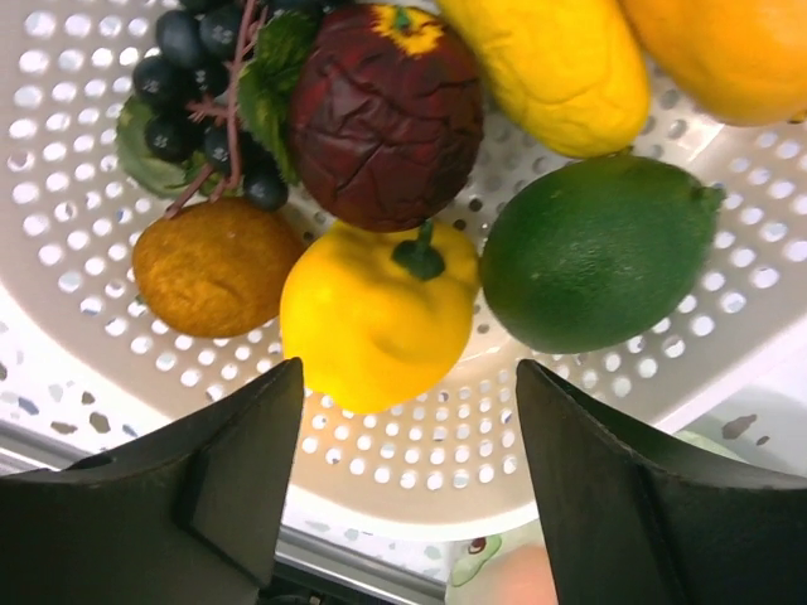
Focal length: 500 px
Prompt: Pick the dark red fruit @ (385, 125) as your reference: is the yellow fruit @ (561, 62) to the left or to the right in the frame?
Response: Right

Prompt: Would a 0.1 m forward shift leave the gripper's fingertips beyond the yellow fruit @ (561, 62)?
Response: Yes

